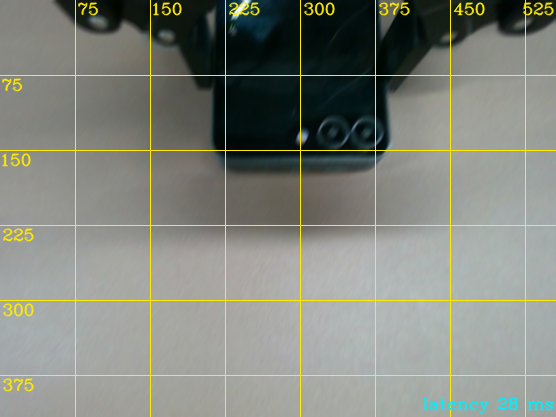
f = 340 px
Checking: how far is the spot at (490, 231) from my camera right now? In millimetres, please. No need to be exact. Approximately 148 millimeters
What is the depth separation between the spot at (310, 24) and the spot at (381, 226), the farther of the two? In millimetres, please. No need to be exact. Approximately 21 millimeters
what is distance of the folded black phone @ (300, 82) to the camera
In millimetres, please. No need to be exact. Approximately 130 millimeters
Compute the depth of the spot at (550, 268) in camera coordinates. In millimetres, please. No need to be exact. Approximately 142 millimeters
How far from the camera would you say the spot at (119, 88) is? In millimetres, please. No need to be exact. Approximately 178 millimeters
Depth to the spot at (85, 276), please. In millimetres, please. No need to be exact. Approximately 163 millimeters
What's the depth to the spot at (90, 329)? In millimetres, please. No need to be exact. Approximately 155 millimeters
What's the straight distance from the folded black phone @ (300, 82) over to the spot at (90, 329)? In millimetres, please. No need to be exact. Approximately 144 millimeters
